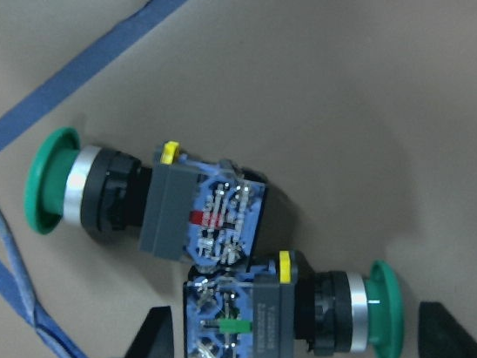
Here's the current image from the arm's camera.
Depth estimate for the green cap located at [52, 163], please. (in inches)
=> About 5.2in.
